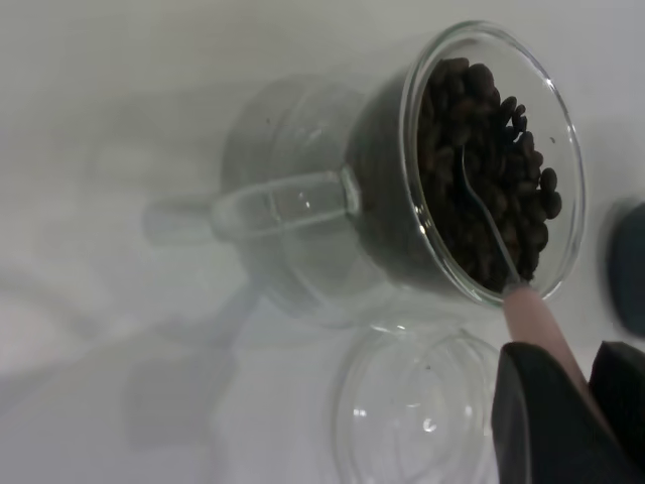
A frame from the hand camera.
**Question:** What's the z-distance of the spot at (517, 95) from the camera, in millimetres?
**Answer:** 222

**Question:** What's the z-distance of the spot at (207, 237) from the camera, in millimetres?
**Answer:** 217

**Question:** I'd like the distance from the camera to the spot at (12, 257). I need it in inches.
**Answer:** 7.0

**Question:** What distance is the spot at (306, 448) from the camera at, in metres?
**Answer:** 0.230

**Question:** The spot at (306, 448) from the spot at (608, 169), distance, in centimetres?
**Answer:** 26.9

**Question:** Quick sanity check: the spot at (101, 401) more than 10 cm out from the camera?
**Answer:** yes

